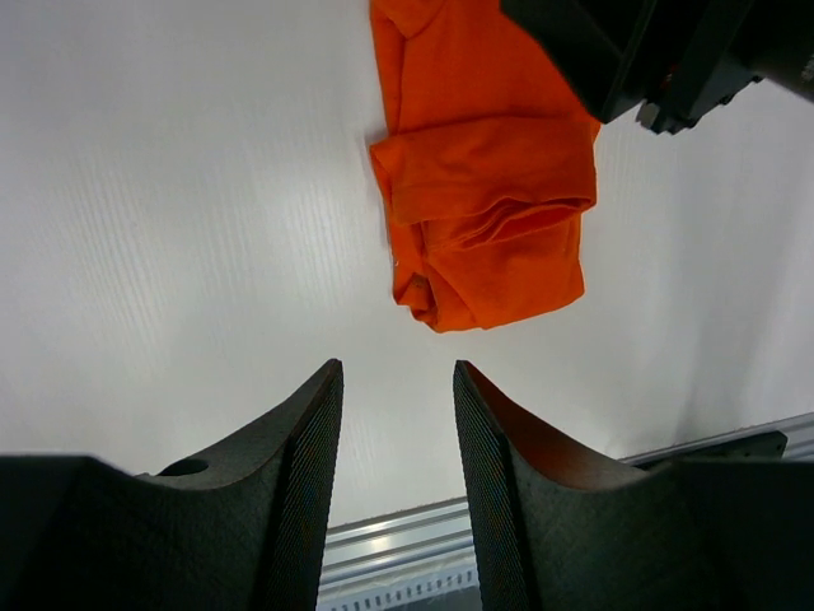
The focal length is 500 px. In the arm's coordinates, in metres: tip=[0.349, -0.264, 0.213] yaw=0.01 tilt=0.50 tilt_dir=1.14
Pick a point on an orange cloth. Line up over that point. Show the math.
Orange cloth: at (485, 162)
Spot straight below the gripper: (330, 212)
Error right in the picture ≈ 0.091 m
Error up in the picture ≈ 0.033 m
Picture right, in the arm's axes = (cos(yaw), sin(yaw)) = (cos(0.01), sin(0.01)) = (1.000, 0.010)
Picture up, in the arm's axes = (-sin(yaw), cos(yaw)) = (-0.010, 1.000)
Move = error right · picture right + error up · picture up = 0.091 · (1.000, 0.010) + 0.033 · (-0.010, 1.000) = (0.091, 0.034) m
Goal = tip + move = (0.349, -0.264) + (0.091, 0.034) = (0.440, -0.230) m
Distance to move = √(0.091² + 0.034²) = 0.097 m
Lined up before moving (within 0.02 m)? 0.097 ≥ 0.02, so no
